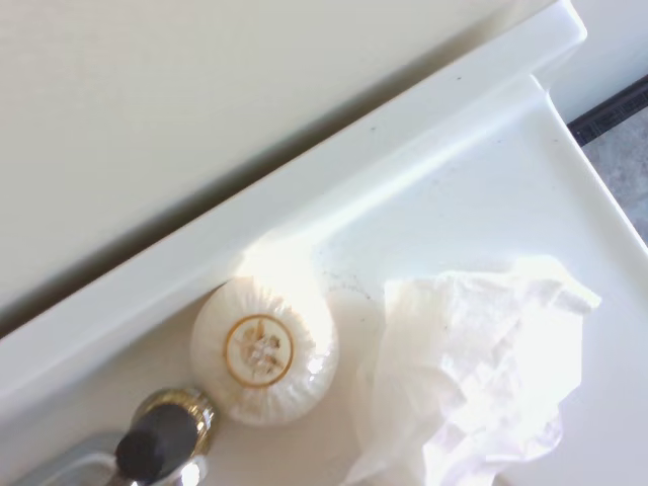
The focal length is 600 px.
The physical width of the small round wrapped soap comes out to 6 centimeters.
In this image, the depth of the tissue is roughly 24 centimeters.
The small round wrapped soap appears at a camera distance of 25 centimeters.
